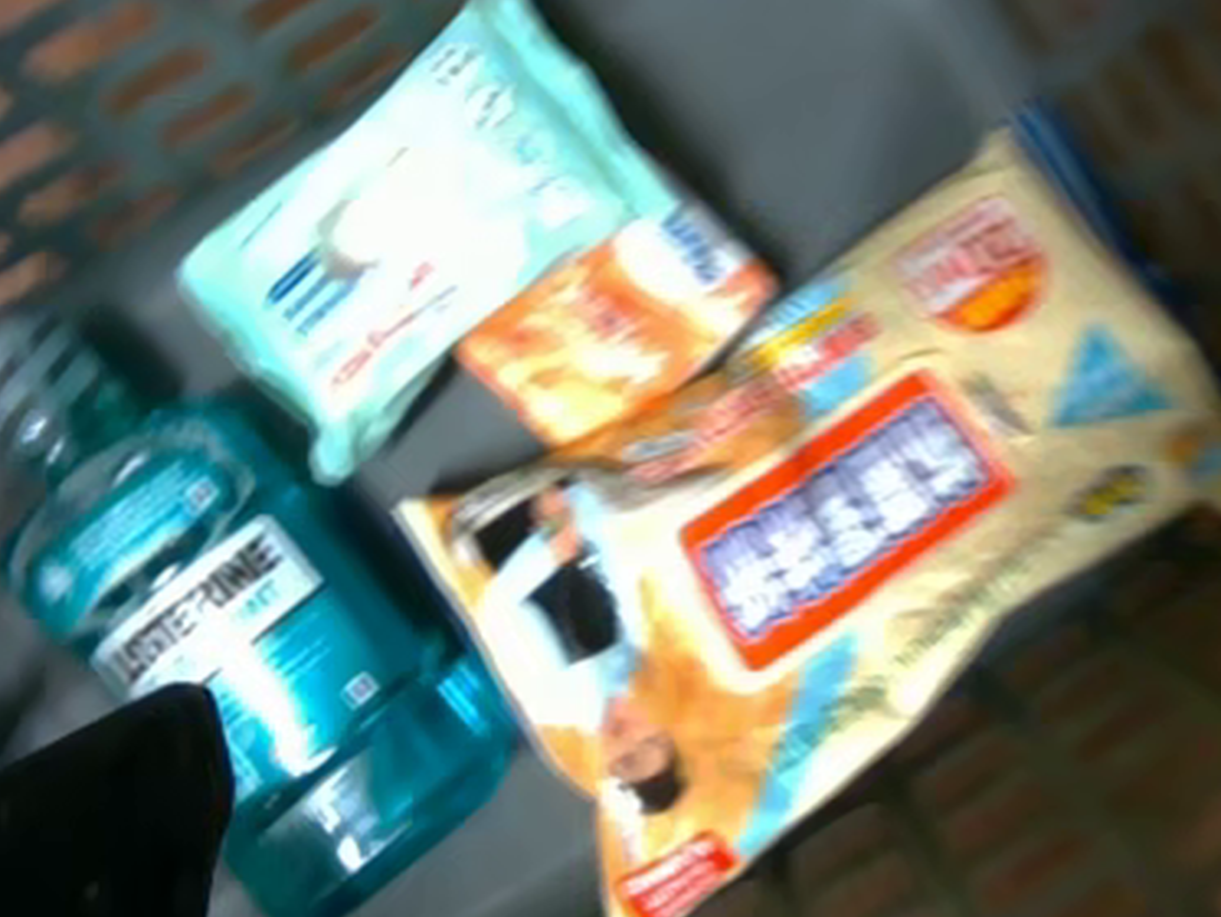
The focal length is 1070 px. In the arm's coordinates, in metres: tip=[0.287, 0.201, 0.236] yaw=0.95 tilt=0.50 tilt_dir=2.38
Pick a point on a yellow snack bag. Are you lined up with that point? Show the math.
Yellow snack bag: pixel (738, 581)
Going straight down, the gripper lands at: (678, 537)
Gap right in the picture ≈ 0.015 m
Gap up in the picture ≈ -0.010 m
Picture right, in the arm's axes = (cos(yaw), sin(yaw)) = (cos(0.95), sin(0.95)) = (0.582, 0.813)
Picture up, in the arm's axes = (-sin(yaw), cos(yaw)) = (-0.813, 0.582)
Move = gap right × picture right + gap up × picture up = 0.015 × (0.582, 0.813) + (-0.010) × (-0.813, 0.582) = (0.017, 0.006) m
Goal = tip + move = (0.287, 0.201) + (0.017, 0.006) = (0.304, 0.207) m
Distance to move = √(0.017² + 0.006²) = 0.018 m
Lined up (within 0.02 m)? 0.018 < 0.02, so yes
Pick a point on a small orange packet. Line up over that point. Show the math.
Small orange packet: pixel (607, 335)
Going straight down, the gripper lands at: (678, 537)
Gap right in the picture ≈ -0.019 m
Gap up in the picture ≈ 0.050 m
Picture right, in the arm's axes = (cos(yaw), sin(yaw)) = (cos(0.95), sin(0.95)) = (0.582, 0.813)
Picture up, in the arm's axes = (-sin(yaw), cos(yaw)) = (-0.813, 0.582)
Move = gap right × picture right + gap up × picture up = -0.019 × (0.582, 0.813) + 0.050 × (-0.813, 0.582) = (-0.052, 0.014) m
Goal = tip + move = (0.287, 0.201) + (-0.052, 0.014) = (0.235, 0.215) m
Distance to move = √((-0.052)² + 0.014²) = 0.054 m
Lined up before moving (within 0.02 m)? 0.054 ≥ 0.02, so no
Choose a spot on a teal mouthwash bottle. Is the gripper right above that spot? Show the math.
Teal mouthwash bottle: pixel (184, 568)
Going straight down, the gripper lands at: (678, 537)
Gap right in the picture ≈ -0.123 m
Gap up in the picture ≈ -0.010 m
Picture right, in the arm's axes = (cos(yaw), sin(yaw)) = (cos(0.95), sin(0.95)) = (0.582, 0.813)
Picture up, in the arm's axes = (-sin(yaw), cos(yaw)) = (-0.813, 0.582)
Move = gap right × picture right + gap up × picture up = -0.123 × (0.582, 0.813) + (-0.010) × (-0.813, 0.582) = (-0.063, -0.106) m
Goal = tip + move = (0.287, 0.201) + (-0.063, -0.106) = (0.224, 0.095) m
Distance to move = √((-0.063)² + (-0.106)²) = 0.123 m
Lined up (within 0.02 m)? 0.123 ≥ 0.02, so no
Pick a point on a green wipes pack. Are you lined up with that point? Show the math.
Green wipes pack: pixel (482, 175)
Going straight down, the gripper lands at: (678, 537)
Gap right in the picture ≈ -0.050 m
Gap up in the picture ≈ 0.090 m
Picture right, in the arm's axes = (cos(yaw), sin(yaw)) = (cos(0.95), sin(0.95)) = (0.582, 0.813)
Picture up, in the arm's axes = (-sin(yaw), cos(yaw)) = (-0.813, 0.582)
Move = gap right × picture right + gap up × picture up = -0.050 × (0.582, 0.813) + 0.090 × (-0.813, 0.582) = (-0.102, 0.012) m
Goal = tip + move = (0.287, 0.201) + (-0.102, 0.012) = (0.185, 0.213) m
Distance to move = √((-0.102)² + 0.012²) = 0.103 m
Lined up (within 0.02 m)? 0.103 ≥ 0.02, so no
